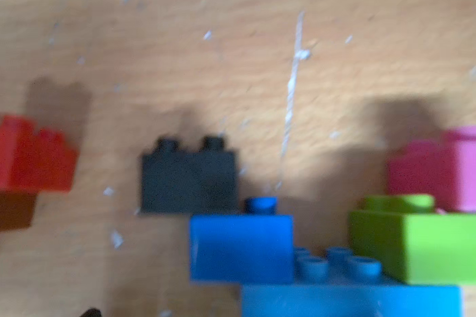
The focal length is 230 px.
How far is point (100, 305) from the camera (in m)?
0.102
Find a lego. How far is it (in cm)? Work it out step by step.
Location: (346, 311)
Edges: (241, 301), (461, 301)
Apparent size = 461 − 241 = 220 px
True size ≈ 6.1 cm
Depth = focal length × true size / apparent size = 230 × 6.1 / 220 = 6.4 cm
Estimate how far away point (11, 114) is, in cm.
10.6
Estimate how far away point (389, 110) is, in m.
0.096
